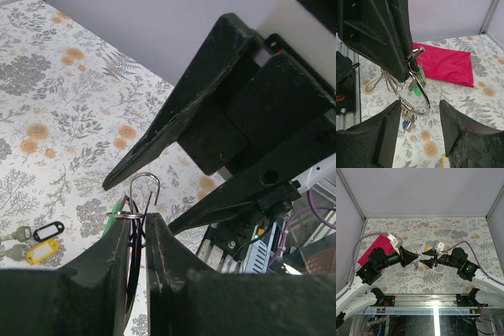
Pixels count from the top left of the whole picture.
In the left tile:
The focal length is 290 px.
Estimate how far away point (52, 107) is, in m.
0.59
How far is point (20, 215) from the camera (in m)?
0.44
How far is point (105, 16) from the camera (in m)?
0.79
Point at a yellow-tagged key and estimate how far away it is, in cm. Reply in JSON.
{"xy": [42, 251], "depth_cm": 42.2}
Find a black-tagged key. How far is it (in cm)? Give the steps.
Position in the image: (45, 232)
Edges: (33, 238), (63, 225)
Apparent span = sqrt((63 - 33)^2 + (238 - 225)^2) = 33 px
Real span: about 4.8 cm
Depth = focal length * real span / apparent span = 290 * 4.8 / 33 = 42.2 cm
